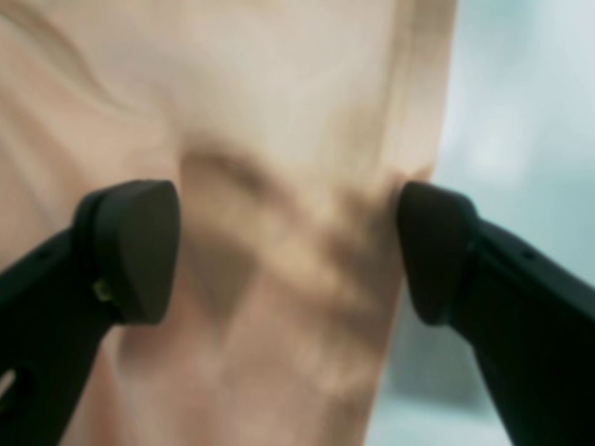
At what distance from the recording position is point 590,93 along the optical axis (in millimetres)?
129

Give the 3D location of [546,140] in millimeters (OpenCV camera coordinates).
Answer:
(94, -31, 131)

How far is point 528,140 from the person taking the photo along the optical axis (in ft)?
0.431

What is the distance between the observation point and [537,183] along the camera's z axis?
5.14 inches

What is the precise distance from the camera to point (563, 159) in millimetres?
130

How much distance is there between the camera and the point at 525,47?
13.2 centimetres

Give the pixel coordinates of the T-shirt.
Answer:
(261,155)

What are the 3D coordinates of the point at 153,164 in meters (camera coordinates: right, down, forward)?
(-0.049, -0.020, 0.113)

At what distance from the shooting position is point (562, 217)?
0.422 feet

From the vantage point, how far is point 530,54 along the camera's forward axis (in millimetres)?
132

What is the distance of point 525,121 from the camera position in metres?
0.132
